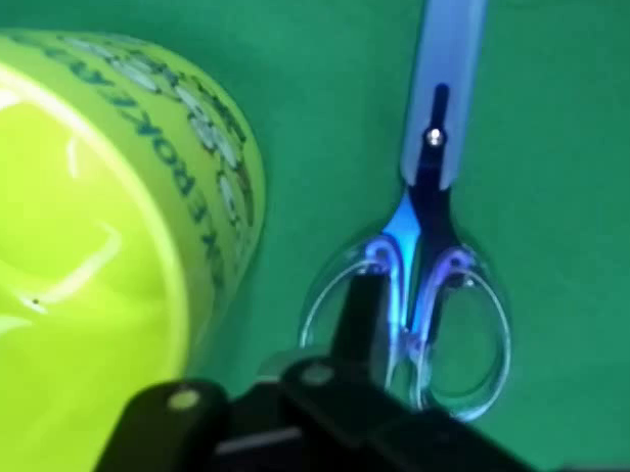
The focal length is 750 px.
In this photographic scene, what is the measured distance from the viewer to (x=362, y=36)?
8.04 inches

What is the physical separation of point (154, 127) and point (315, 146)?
0.259 ft

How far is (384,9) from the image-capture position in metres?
0.202

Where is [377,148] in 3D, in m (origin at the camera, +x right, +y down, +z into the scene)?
(0.018, -0.025, 0.212)

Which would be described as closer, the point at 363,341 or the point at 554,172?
the point at 363,341

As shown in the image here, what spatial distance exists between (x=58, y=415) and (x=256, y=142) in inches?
3.29

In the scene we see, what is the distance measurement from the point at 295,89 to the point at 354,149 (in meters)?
0.023

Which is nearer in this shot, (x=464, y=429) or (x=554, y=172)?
(x=464, y=429)

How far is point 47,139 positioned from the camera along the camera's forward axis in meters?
0.213

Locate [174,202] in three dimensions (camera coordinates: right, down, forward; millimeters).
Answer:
(-22, -6, 129)

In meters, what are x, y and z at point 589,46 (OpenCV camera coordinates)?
(0.076, -0.053, 0.199)

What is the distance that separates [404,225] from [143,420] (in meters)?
0.119

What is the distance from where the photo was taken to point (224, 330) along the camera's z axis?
0.230m

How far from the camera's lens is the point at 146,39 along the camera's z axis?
0.686 ft

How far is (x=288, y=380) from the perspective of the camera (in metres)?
0.117

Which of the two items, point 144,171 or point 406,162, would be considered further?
point 406,162

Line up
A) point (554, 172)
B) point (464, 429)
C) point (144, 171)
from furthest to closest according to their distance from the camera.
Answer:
point (554, 172) > point (144, 171) > point (464, 429)

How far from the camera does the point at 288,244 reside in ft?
0.727

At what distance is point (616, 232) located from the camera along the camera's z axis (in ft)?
0.699

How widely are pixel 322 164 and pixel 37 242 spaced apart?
79 millimetres

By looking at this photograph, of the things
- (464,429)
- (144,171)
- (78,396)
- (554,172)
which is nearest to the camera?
(464,429)

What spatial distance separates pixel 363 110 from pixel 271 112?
25mm

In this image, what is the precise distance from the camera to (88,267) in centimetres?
22.1
